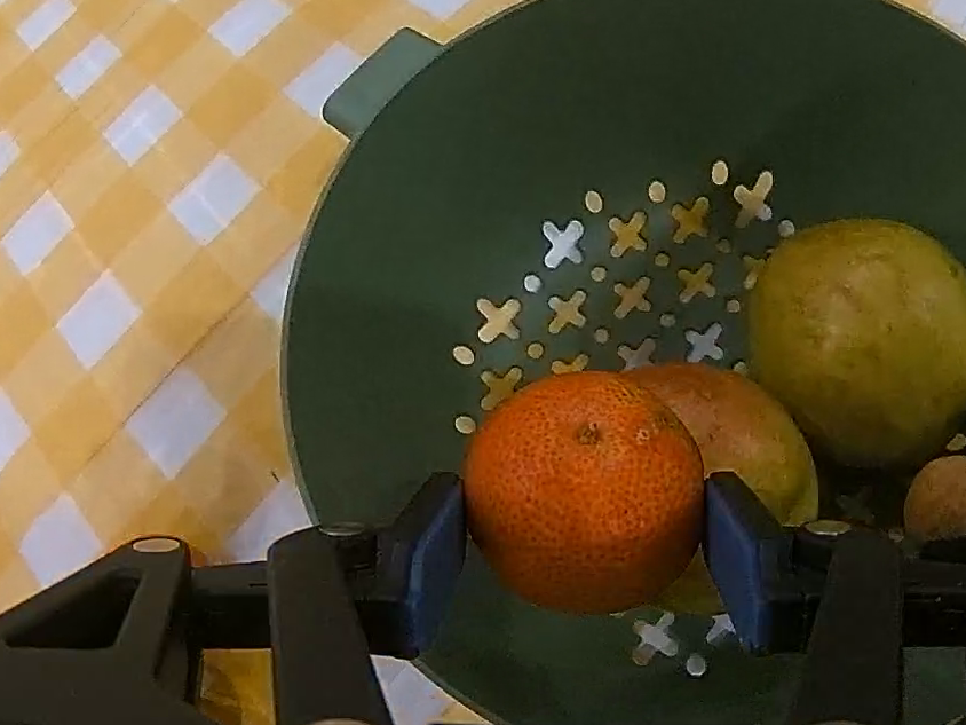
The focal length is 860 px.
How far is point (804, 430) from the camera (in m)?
0.210
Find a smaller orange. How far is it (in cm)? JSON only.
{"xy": [579, 474], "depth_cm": 13.8}
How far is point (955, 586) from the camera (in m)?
0.093
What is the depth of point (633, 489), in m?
0.139
